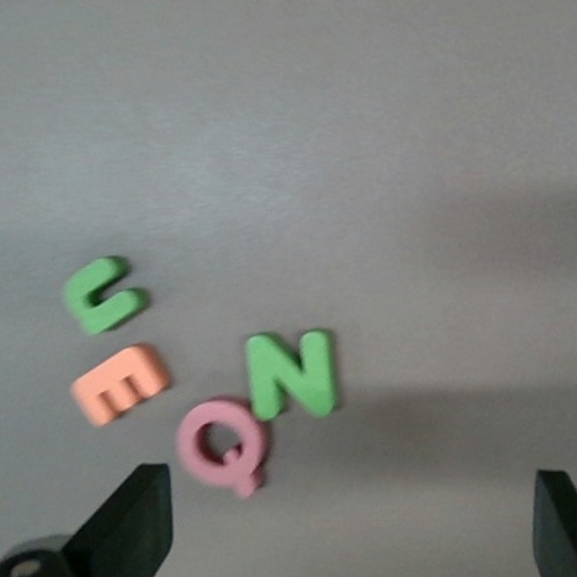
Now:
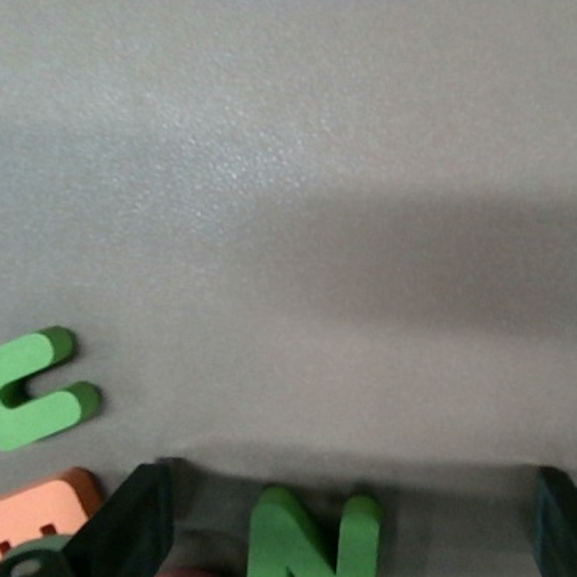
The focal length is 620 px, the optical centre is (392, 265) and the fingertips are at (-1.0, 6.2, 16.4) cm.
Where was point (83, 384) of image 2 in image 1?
[135, 289]
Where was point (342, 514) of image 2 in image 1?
[302, 340]
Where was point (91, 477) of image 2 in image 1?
[150, 346]
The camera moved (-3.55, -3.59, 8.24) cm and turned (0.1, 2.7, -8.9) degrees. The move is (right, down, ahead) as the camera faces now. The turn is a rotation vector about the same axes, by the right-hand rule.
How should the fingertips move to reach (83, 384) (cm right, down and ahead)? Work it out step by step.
Same point in image 1: (135, 289)
Lens distortion: small
Corrected for the turn = (135, 289) rotated by (-0.1, -2.7, 8.9) degrees = (99, 247)
Shift in y = 247 - 384 = -137 px
Pixels from centre = 247 - 265 = -18 px
Depth = (focal length * move down - pixels from centre * move ahead) / shift = (620 * (-3.59) - (-18) * 8.24) / (-137) = (-2225.8 - (-148.32)) / (-137) = -2077.48 / (-137) = 15.2 cm
Right of the camera = (x - centre x) * depth / focal length = (83 - 392) * 15.2 / 620 = -7.6 cm
Down from the camera = (y - centre y) * depth / focal length = (384 - 265) * 15.2 / 620 = 2.9 cm
From the fingertips = (right, down, depth) - fingertips = (-7.6, 2.9, 15.2) - (-1.0, 6.2, 16.4) = (-6.6, -3.3, -1.2) cm
Between the fingers? no
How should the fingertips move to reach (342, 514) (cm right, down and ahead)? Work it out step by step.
Same point in image 1: (302, 340)
Lens distortion: small
Corrected for the turn = (302, 340) rotated by (-0.1, -2.7, 8.9) degrees = (261, 324)
Shift in y = 324 - 514 = -190 px
Pixels from centre = 324 - 265 = 59 px
Depth = (focal length * move down - pixels from centre * move ahead) / shift = (620 * (-3.59) - 59 * 8.24) / (-190) = (-2225.8 - 486.16) / (-190) = -2711.96 / (-190) = 14.3 cm
Right of the camera = (x - centre x) * depth / focal length = (342 - 392) * 14.3 / 620 = -1.2 cm
Down from the camera = (y - centre y) * depth / focal length = (514 - 265) * 14.3 / 620 = 5.7 cm
From the fingertips = (right, down, depth) - fingertips = (-1.2, 5.7, 14.3) - (-1.0, 6.2, 16.4) = (-0.2, -0.5, -2.1) cm
Between the fingers? yes
